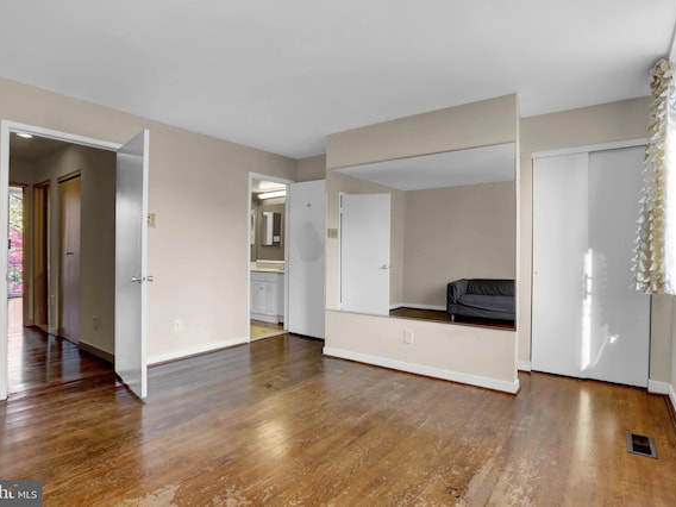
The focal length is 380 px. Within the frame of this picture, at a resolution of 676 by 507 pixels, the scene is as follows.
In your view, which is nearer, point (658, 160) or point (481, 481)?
point (481, 481)

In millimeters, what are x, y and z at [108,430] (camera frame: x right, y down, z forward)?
(-1431, 1104, 2396)

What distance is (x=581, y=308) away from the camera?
11.2 feet

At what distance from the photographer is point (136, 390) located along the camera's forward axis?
3.00 metres

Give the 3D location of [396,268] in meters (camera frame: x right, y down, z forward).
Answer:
(0.62, 0.16, 4.02)

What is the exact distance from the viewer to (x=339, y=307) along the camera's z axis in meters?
4.32

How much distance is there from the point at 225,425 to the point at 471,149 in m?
2.89

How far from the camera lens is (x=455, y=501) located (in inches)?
68.3

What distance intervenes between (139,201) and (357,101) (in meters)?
1.97

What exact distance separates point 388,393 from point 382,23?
2.61 m

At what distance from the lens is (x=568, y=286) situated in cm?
347

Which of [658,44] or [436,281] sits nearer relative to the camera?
[658,44]

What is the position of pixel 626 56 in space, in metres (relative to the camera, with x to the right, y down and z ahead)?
(1.93, -1.32, 2.55)

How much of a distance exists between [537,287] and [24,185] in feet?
21.7

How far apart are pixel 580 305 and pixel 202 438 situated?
3.25m

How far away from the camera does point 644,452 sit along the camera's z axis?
216cm

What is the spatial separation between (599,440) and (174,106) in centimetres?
410

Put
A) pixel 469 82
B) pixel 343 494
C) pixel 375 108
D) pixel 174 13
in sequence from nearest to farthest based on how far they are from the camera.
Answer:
pixel 343 494, pixel 174 13, pixel 469 82, pixel 375 108

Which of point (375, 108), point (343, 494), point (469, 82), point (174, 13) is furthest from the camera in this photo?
point (375, 108)

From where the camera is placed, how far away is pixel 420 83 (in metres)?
2.97

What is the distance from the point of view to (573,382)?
10.9ft

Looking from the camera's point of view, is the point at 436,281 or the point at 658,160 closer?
the point at 658,160

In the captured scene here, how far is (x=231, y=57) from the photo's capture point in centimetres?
261
